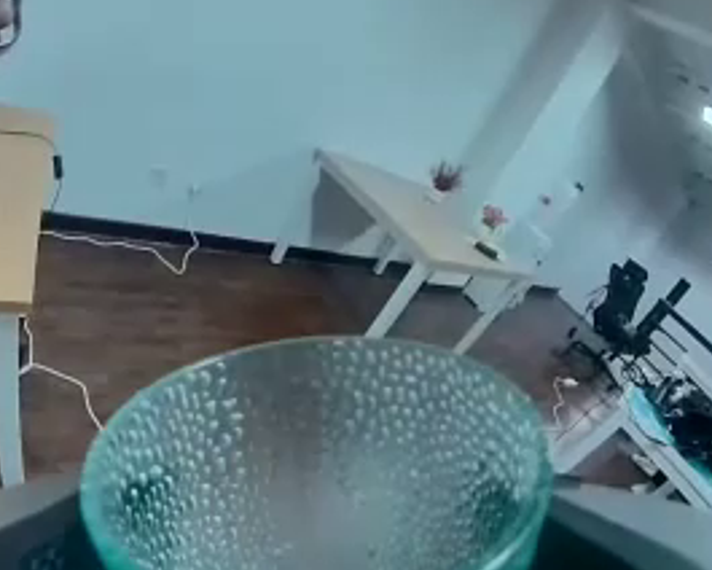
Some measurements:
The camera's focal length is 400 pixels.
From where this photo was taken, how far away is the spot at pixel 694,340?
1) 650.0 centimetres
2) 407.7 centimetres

2) 407.7 centimetres

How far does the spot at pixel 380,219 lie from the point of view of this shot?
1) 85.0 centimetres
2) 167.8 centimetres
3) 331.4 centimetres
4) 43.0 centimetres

2) 167.8 centimetres

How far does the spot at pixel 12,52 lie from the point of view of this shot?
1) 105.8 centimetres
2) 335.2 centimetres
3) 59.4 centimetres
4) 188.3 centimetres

1) 105.8 centimetres

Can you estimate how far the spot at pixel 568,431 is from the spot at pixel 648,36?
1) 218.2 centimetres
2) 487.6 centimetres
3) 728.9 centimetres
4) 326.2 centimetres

4) 326.2 centimetres

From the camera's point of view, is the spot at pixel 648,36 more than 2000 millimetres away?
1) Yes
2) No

1) Yes

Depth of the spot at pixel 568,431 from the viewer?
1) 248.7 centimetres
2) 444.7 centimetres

1) 248.7 centimetres

